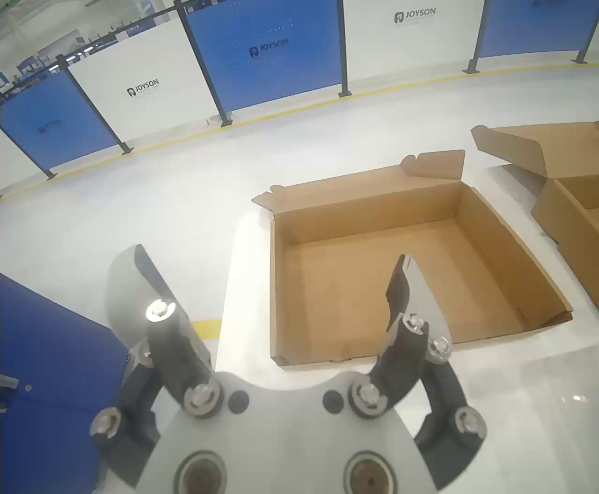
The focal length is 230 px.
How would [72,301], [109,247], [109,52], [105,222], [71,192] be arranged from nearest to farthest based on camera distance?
[72,301] → [109,247] → [105,222] → [109,52] → [71,192]

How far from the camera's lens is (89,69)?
229.9cm

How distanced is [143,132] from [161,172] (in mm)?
1105

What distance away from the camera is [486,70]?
7.913 feet

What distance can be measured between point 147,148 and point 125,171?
560 mm

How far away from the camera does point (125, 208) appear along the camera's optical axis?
6.824 feet

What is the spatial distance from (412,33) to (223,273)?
3.065 meters

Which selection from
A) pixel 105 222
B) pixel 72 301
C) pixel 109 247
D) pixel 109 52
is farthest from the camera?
pixel 109 52

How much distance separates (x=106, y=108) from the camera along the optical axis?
2.656 meters

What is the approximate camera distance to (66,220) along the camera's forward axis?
2.228 metres

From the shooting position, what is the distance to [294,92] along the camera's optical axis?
2.685 meters

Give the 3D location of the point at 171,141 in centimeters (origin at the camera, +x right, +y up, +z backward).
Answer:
(-157.9, 140.0, -291.1)

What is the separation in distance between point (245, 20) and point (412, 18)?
1.685m

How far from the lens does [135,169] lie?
2.613m

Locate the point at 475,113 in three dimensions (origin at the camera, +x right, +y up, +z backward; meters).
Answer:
(1.649, 1.189, -1.876)

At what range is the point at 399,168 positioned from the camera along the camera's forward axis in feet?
1.797

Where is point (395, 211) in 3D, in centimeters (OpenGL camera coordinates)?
(17.6, 6.0, -37.3)

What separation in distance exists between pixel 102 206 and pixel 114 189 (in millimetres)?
270

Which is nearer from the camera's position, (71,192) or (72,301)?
(72,301)

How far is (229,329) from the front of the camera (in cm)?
33.9

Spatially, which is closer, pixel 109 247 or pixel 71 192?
pixel 109 247

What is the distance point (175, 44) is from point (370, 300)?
320.7 centimetres

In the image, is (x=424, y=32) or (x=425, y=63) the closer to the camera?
(x=424, y=32)
